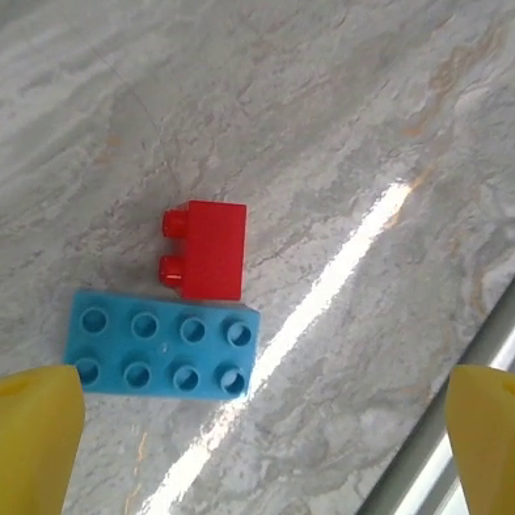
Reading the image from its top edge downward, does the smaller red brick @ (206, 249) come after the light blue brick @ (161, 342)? no
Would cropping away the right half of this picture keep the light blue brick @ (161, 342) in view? yes
